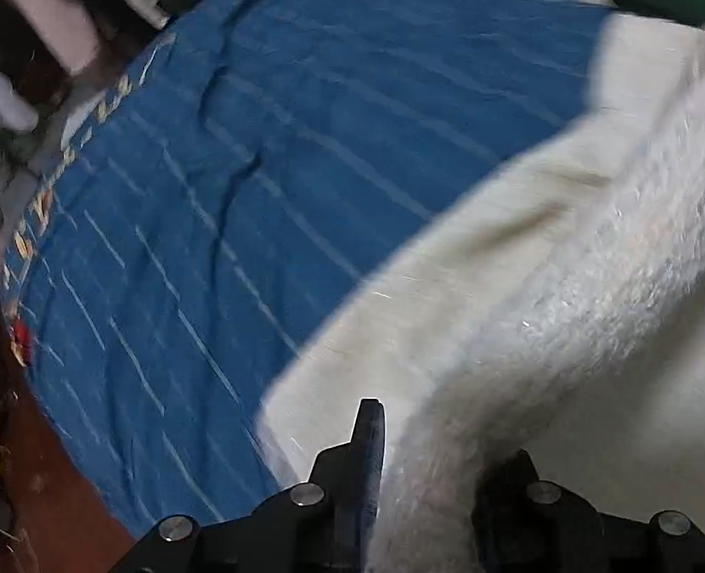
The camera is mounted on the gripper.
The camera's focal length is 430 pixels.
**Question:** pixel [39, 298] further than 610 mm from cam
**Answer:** No.

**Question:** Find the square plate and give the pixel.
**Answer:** The camera can't see the square plate from here.

